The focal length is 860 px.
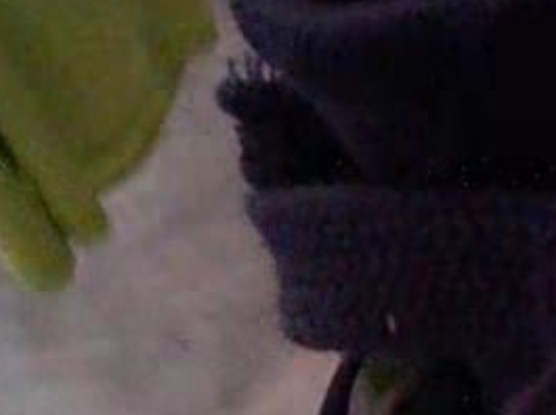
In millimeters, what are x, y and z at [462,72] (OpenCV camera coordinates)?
(13, -10, 61)

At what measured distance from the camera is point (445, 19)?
6.0 centimetres

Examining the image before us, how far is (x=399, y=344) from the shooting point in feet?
0.23

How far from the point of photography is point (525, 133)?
0.06 meters

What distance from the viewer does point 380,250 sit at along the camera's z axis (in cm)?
6.9

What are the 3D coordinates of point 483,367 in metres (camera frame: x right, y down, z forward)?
(0.016, 0.012, 0.063)

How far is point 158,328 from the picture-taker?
79.5 centimetres

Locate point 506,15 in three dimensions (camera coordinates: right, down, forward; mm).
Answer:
(16, -13, 58)

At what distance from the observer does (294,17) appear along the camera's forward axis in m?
0.07

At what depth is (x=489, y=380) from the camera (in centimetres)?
6.3

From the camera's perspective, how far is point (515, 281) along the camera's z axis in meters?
0.06

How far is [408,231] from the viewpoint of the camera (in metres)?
0.07
